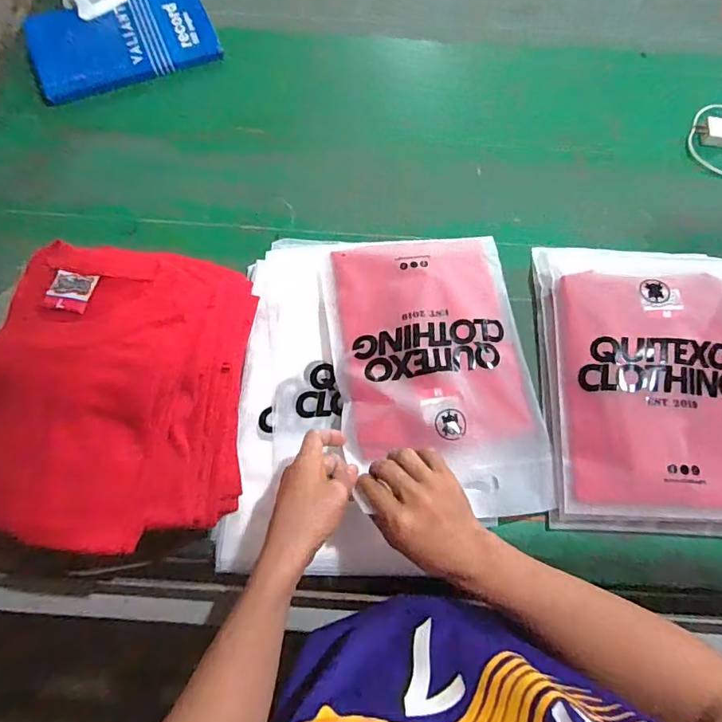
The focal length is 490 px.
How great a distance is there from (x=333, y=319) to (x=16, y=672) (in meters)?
1.475

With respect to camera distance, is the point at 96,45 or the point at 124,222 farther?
the point at 96,45

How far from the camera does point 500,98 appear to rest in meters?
0.759

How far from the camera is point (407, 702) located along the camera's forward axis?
388mm

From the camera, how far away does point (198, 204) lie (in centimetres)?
74.3

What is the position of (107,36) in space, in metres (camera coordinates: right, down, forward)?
(-0.431, -0.562, 0.847)

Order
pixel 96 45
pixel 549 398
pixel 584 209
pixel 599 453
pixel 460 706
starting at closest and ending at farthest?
pixel 460 706 → pixel 599 453 → pixel 549 398 → pixel 584 209 → pixel 96 45

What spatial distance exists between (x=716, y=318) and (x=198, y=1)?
3.278ft

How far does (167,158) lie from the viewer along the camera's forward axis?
2.512 ft

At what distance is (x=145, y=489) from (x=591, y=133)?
2.560 ft

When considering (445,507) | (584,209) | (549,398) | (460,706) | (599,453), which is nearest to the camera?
(460,706)

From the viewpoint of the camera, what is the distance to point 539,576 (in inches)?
17.59

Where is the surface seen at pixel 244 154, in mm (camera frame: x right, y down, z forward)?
(-181, -329, 774)

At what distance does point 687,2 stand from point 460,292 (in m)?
0.782

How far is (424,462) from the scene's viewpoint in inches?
18.87

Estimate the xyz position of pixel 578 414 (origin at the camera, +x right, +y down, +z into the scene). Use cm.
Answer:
(24.9, 6.0, 54.4)

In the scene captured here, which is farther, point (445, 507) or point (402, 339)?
point (402, 339)

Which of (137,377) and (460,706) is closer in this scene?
(460,706)

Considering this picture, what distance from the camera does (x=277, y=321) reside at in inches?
25.51

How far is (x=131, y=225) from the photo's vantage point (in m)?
0.723

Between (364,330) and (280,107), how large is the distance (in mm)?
450

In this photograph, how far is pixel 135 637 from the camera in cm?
152.9

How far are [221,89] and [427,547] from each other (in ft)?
2.554
